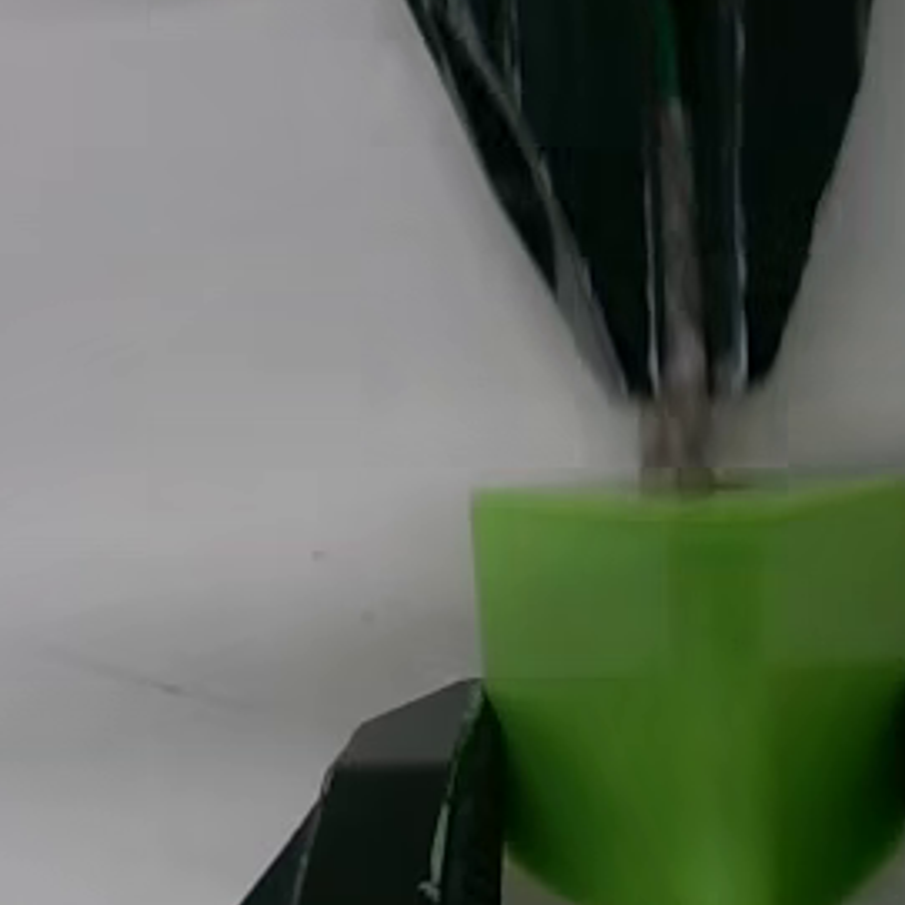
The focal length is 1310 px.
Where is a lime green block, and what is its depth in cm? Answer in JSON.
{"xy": [696, 652], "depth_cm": 7.9}
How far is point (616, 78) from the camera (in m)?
0.08
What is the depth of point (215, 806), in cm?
10.0
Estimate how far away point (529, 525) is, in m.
0.09
